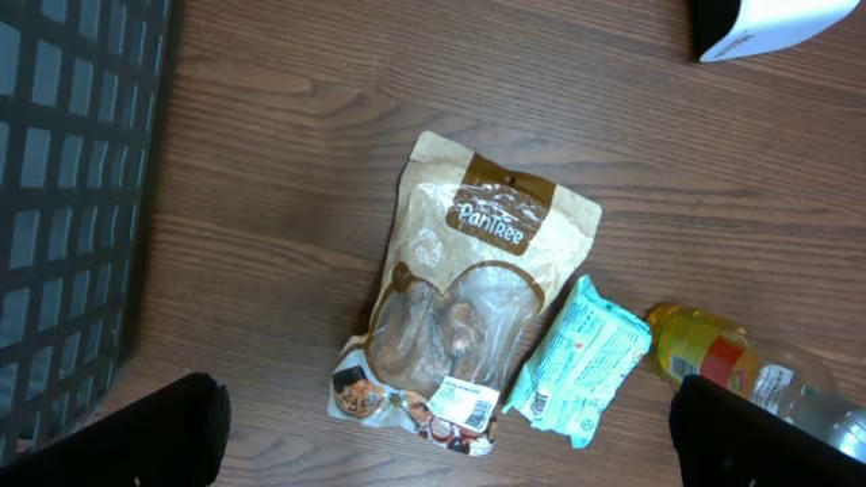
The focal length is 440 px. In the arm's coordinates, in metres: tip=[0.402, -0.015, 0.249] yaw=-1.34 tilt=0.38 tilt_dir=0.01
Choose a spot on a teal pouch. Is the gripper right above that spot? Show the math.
Teal pouch: pixel (597, 342)
Going straight down, the gripper lands at: (405, 265)
Gap right in the image ≈ 0.147 m
Gap up in the image ≈ -0.059 m
Image right, in the arm's axes = (cos(yaw), sin(yaw)) = (cos(-1.34), sin(-1.34)) = (0.229, -0.973)
Image up, in the arm's axes = (-sin(yaw), cos(yaw)) = (0.973, 0.229)
Move = gap right × image right + gap up × image up = 0.147 × (0.229, -0.973) + (-0.059) × (0.973, 0.229) = (-0.024, -0.157) m
Goal = tip + move = (0.402, -0.015) + (-0.024, -0.157) = (0.378, -0.172) m
Distance to move = √((-0.024)² + (-0.157)²) = 0.159 m
Lined up (within 0.02 m)? 0.159 ≥ 0.02, so no
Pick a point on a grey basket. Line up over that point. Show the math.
Grey basket: pixel (83, 46)
Going straight down, the gripper lands at: (405, 265)
Gap right in the image ≈ -0.154 m
Gap up in the image ≈ 0.116 m
Image right, in the arm's axes = (cos(yaw), sin(yaw)) = (cos(-1.34), sin(-1.34)) = (0.229, -0.973)
Image up, in the arm's axes = (-sin(yaw), cos(yaw)) = (0.973, 0.229)
Move = gap right × image right + gap up × image up = -0.154 × (0.229, -0.973) + 0.116 × (0.973, 0.229) = (0.078, 0.176) m
Goal = tip + move = (0.402, -0.015) + (0.078, 0.176) = (0.480, 0.161) m
Distance to move = √(0.078² + 0.176²) = 0.193 m
Lined up before the move (within 0.02 m)? 0.193 ≥ 0.02, so no
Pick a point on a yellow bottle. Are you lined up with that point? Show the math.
Yellow bottle: pixel (765, 369)
Going straight down, the gripper lands at: (405, 265)
Gap right in the image ≈ 0.203 m
Gap up in the image ≈ -0.048 m
Image right, in the arm's axes = (cos(yaw), sin(yaw)) = (cos(-1.34), sin(-1.34)) = (0.229, -0.973)
Image up, in the arm's axes = (-sin(yaw), cos(yaw)) = (0.973, 0.229)
Move = gap right × image right + gap up × image up = 0.203 × (0.229, -0.973) + (-0.048) × (0.973, 0.229) = (0.000, -0.209) m
Goal = tip + move = (0.402, -0.015) + (0.000, -0.209) = (0.402, -0.224) m
Distance to move = √(0.000² + (-0.209)²) = 0.209 m
Lined up (within 0.02 m)? 0.209 ≥ 0.02, so no
